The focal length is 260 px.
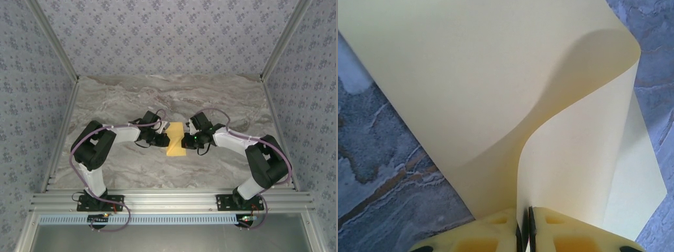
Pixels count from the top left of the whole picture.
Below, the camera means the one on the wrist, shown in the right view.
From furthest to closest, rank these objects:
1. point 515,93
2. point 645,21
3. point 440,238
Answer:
point 645,21 > point 515,93 > point 440,238

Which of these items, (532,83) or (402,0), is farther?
(532,83)

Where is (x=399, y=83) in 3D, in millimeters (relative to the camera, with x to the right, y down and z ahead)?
(-29, -12, 72)

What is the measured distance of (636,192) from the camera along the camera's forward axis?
130mm

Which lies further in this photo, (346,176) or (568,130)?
(568,130)

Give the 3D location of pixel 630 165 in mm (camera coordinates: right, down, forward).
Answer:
(63, 20, 125)

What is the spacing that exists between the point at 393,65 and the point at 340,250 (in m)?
0.050

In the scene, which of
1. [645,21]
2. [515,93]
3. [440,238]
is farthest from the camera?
[645,21]

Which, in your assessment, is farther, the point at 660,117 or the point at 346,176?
the point at 660,117

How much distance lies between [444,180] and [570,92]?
0.058 metres

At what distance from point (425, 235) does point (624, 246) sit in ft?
0.185

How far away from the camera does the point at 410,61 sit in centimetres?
7.2

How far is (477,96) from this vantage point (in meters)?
0.083

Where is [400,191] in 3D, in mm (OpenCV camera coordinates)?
(-30, 19, 75)

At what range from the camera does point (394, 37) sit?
0.070m

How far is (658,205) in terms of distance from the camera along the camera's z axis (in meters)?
0.143

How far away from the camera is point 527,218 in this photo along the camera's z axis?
94 mm

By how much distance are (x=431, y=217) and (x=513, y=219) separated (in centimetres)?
2.5

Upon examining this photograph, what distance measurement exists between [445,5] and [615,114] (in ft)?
0.278

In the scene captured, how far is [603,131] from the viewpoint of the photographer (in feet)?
0.369

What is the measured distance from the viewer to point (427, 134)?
0.077 metres

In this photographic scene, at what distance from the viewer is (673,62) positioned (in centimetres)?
13.9
